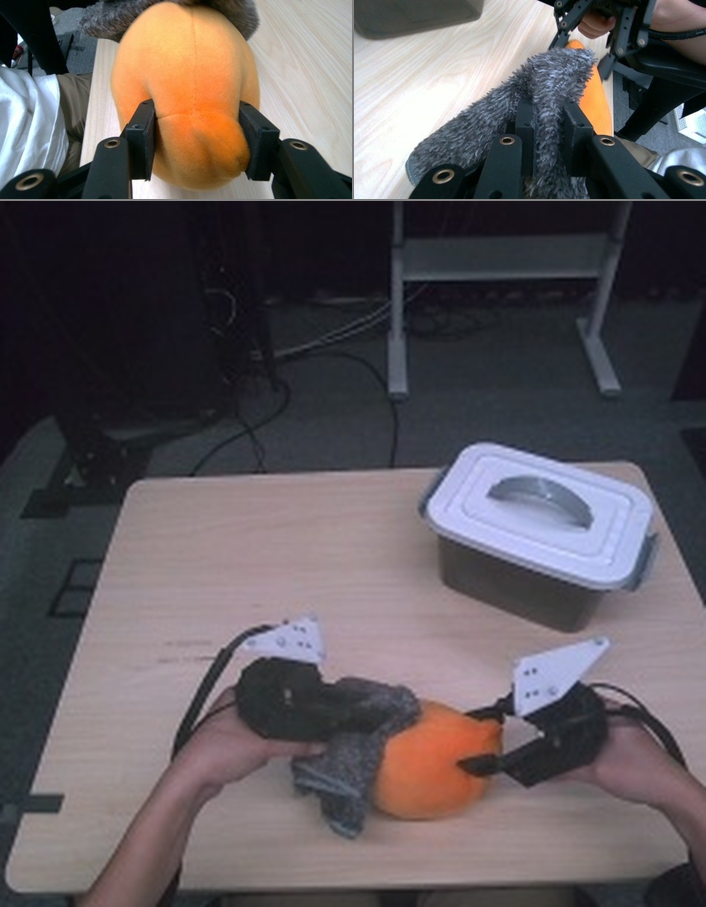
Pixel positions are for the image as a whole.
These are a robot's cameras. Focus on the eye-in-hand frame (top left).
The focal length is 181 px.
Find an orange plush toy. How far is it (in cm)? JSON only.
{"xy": [187, 83], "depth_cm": 8.2}
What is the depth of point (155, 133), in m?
0.09
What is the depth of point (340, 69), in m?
0.22
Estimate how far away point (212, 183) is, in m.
0.08
